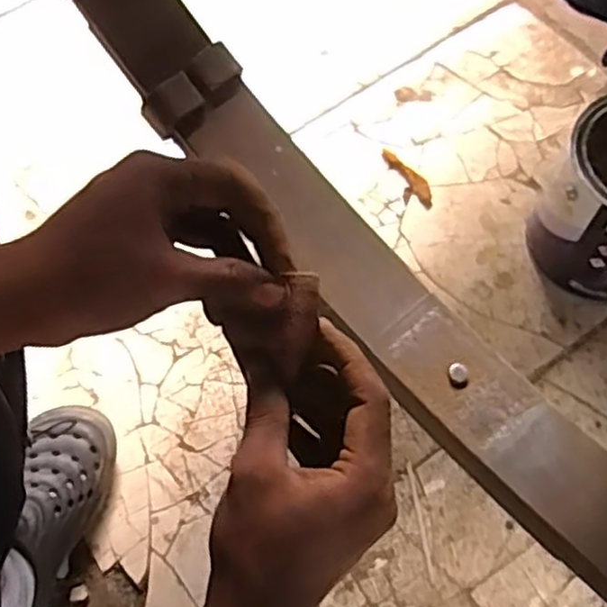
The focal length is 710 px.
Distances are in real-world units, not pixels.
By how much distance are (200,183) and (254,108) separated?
7.80 inches

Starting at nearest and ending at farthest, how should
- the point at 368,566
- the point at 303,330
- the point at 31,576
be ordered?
the point at 303,330
the point at 31,576
the point at 368,566

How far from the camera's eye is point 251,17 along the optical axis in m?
1.139

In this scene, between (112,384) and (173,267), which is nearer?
(173,267)

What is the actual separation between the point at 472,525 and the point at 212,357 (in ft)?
1.012

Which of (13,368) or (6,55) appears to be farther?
(6,55)

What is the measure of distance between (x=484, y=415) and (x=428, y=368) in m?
0.047

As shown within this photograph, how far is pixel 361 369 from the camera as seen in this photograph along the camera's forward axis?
1.118 ft

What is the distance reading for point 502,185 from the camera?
82.1 cm

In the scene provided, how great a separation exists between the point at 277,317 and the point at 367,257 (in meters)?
0.166

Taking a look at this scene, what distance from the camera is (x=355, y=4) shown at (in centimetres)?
109.0

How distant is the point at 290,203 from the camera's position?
1.643ft

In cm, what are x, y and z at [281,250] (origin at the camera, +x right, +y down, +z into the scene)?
(-1.1, -2.5, 33.8)

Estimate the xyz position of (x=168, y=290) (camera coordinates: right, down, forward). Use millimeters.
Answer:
(-61, -5, 319)

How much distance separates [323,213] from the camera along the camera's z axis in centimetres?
50.4

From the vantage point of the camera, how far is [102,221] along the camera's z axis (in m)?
0.311

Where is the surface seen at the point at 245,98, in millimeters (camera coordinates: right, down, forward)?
(-42, -143, 505)

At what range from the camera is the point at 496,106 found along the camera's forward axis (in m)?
0.873

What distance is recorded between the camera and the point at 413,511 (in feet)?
2.213

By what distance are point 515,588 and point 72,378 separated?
483mm

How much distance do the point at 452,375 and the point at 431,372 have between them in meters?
0.013

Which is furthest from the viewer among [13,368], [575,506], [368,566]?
[368,566]

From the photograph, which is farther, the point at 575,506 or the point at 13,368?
the point at 13,368
